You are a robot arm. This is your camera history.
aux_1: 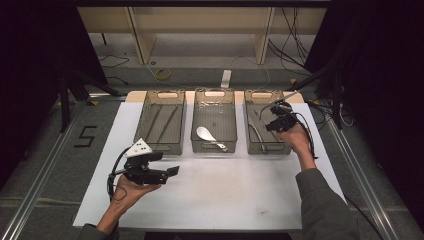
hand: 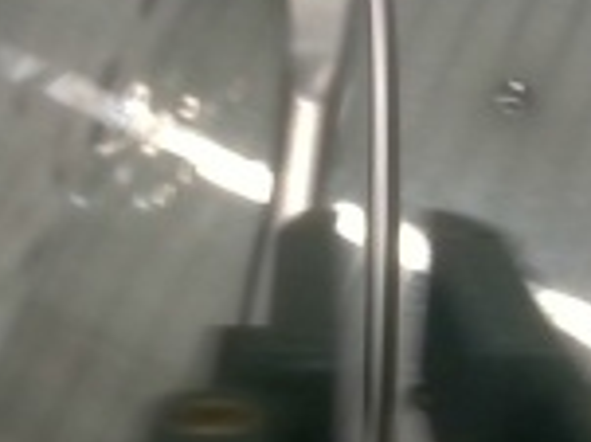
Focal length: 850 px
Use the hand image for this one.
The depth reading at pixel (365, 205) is 7 inches.
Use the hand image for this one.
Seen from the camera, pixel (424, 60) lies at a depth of 7 inches.
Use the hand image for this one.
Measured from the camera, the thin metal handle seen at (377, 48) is 7 inches away.
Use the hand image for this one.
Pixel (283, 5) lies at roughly 7 inches from the camera.
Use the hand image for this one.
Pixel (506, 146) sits 7 inches from the camera.
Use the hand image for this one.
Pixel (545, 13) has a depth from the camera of 7 inches.
